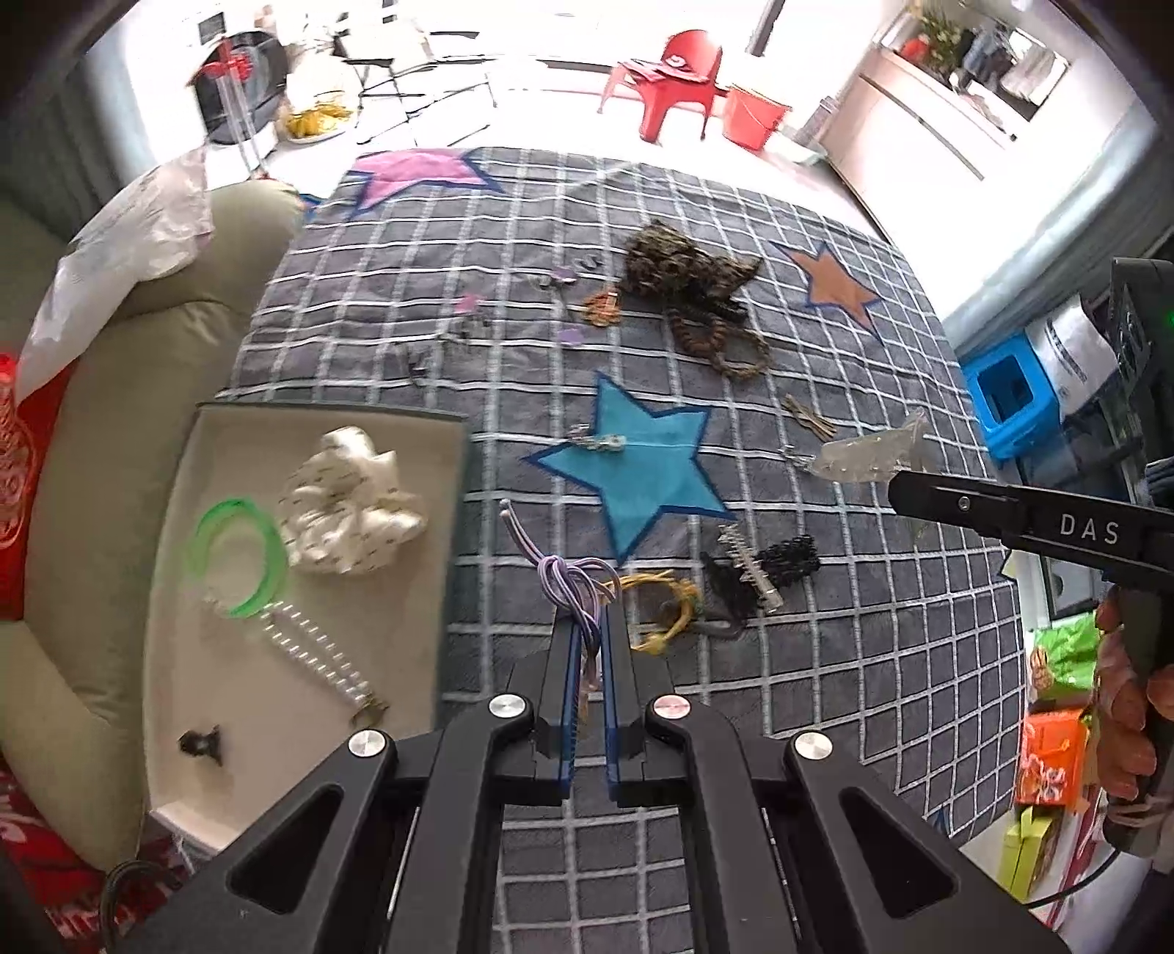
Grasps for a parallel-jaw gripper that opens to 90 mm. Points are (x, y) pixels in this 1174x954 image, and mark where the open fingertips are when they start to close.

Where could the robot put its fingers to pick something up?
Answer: [[723, 611], [796, 577]]

